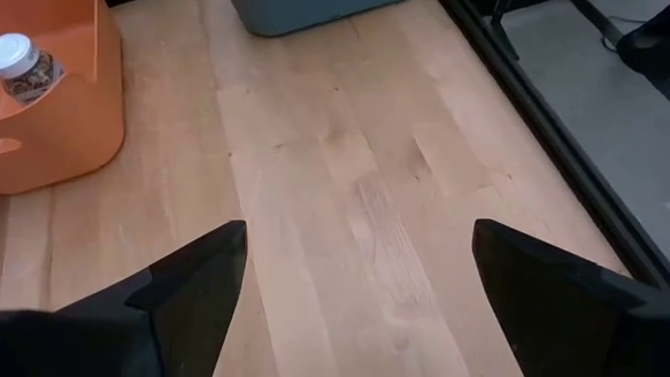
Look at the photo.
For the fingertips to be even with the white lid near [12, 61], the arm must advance 24 cm.
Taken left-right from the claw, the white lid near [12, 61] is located 29 cm to the left.
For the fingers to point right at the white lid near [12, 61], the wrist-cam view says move up.
